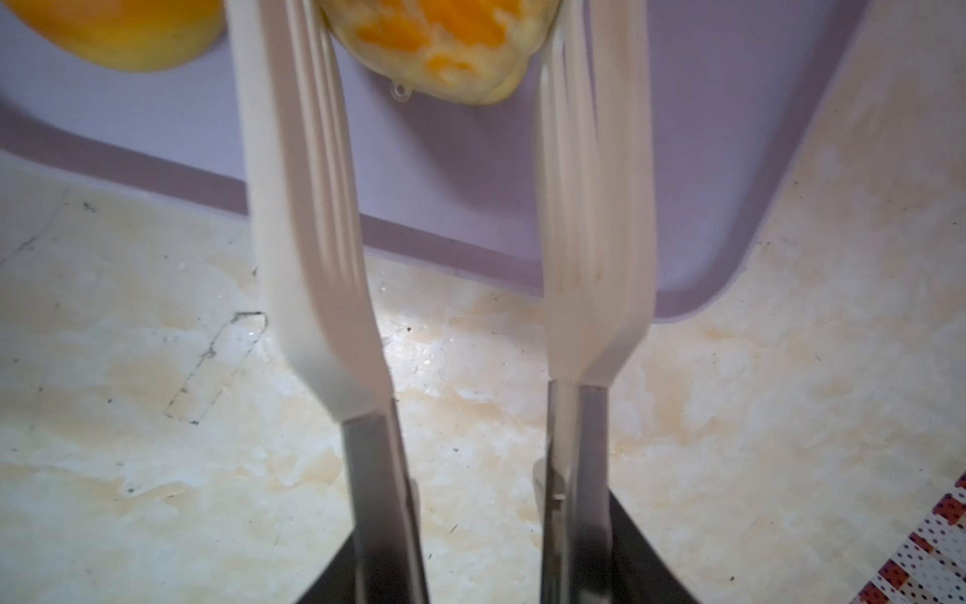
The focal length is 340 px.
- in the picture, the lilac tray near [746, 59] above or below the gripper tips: Above.
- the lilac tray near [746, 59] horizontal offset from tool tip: Right by 97mm.
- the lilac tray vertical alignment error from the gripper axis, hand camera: Up by 104mm.
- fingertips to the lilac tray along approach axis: 86mm.
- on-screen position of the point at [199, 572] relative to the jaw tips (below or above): Below.
